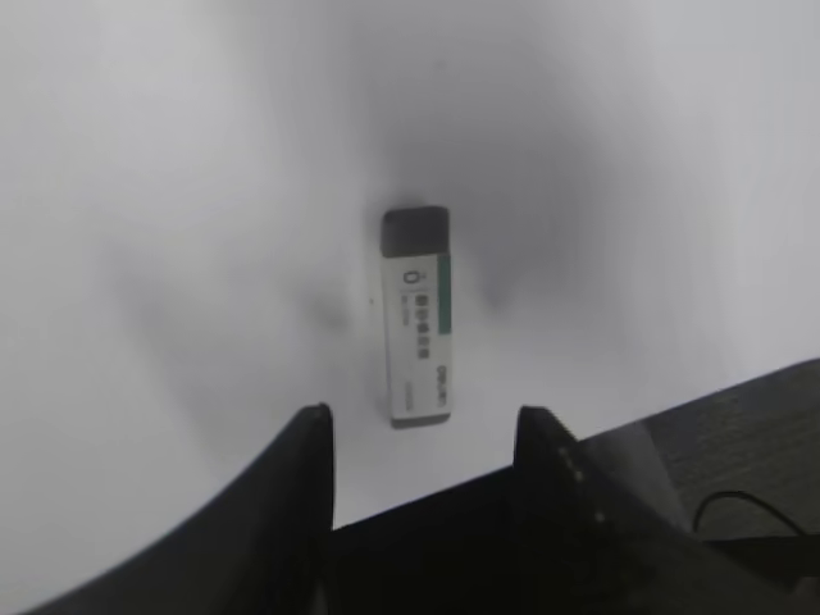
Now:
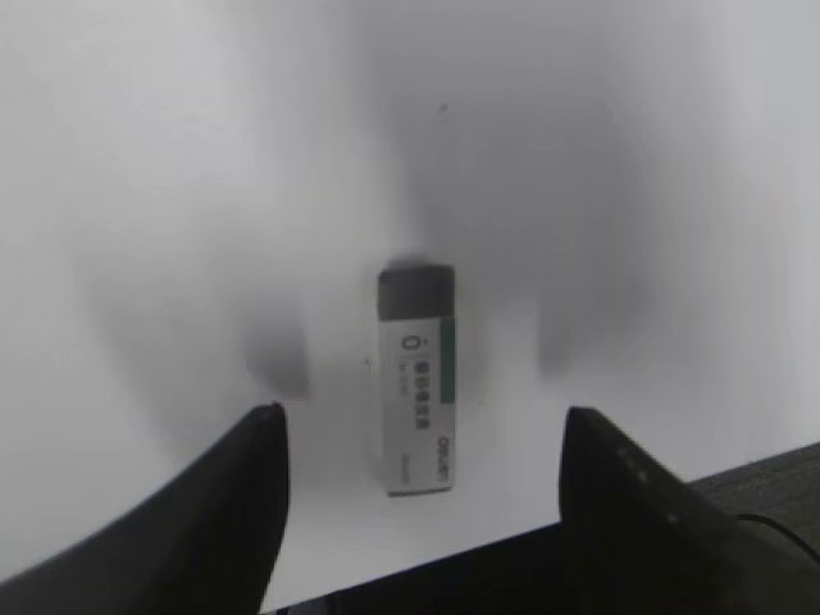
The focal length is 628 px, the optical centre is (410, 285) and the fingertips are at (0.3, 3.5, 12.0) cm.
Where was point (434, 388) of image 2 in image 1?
[433, 320]
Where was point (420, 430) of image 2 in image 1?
[421, 359]
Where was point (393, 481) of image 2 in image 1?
[399, 408]
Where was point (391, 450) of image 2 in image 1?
[396, 379]
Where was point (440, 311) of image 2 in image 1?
[437, 249]
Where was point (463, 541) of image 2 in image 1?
[456, 470]
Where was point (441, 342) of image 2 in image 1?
[438, 277]
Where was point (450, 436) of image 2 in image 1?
[447, 364]
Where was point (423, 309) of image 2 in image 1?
[422, 246]
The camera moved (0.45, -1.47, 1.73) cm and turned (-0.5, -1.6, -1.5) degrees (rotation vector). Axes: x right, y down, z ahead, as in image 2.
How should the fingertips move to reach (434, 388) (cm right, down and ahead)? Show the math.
In image 1: (433, 320)
Lens distortion: small
Without the rotation = (433, 320) rotated by (0.5, 1.6, 1.5) degrees = (450, 315)
Disparity in y = 315 - 388 = -73 px
Pixels from centre = 315 - 285 = 30 px
Depth = (focal length * move down - pixels from centre * move ahead) / disparity = (628 * (-1.47) - 30 * 1.73) / (-73) = (-923.16 - 51.9) / (-73) = -975.06 / (-73) = 13.4 cm
Right of the camera = (x - centre x) * depth / focal length = (434 - 410) * 13.4 / 628 = 0.5 cm
Down from the camera = (y - centre y) * depth / focal length = (388 - 285) * 13.4 / 628 = 2.2 cm
Offset = (right, down, depth) - fingertips = (0.5, 2.2, 13.4) - (0.3, 3.5, 12.0) = (0.2, -1.3, 1.4) cm
If I closed now, would that point be between the fingertips? no
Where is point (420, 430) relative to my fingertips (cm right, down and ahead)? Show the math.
In image 1: (421, 359)
Lens distortion: small
Without the rotation = (421, 359) rotated by (0.5, 1.6, 1.5) degrees = (437, 354)
Disparity in y = 354 - 430 = -76 px
Pixels from centre = 354 - 285 = 69 px
Depth = (focal length * move down - pixels from centre * move ahead) / disparity = (628 * (-1.47) - 69 * 1.73) / (-76) = (-923.16 - 119.37) / (-76) = -1042.53 / (-76) = 13.7 cm
Right of the camera = (x - centre x) * depth / focal length = (420 - 410) * 13.7 / 628 = 0.2 cm
Down from the camera = (y - centre y) * depth / focal length = (430 - 285) * 13.7 / 628 = 3.2 cm
Offset = (right, down, depth) - fingertips = (0.2, 3.2, 13.7) - (0.3, 3.5, 12.0) = (-0.1, -0.3, 1.7) cm
If I closed now, would that point be between the fingertips? no
